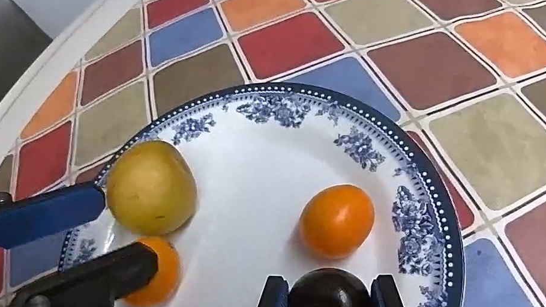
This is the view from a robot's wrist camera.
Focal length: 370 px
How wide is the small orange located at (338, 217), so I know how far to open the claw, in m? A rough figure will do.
~0.03 metres
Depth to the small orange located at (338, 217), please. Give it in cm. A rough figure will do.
~15 centimetres
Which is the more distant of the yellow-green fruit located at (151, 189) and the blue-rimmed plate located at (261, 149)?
The blue-rimmed plate
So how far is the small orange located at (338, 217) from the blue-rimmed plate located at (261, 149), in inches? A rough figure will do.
~3 inches
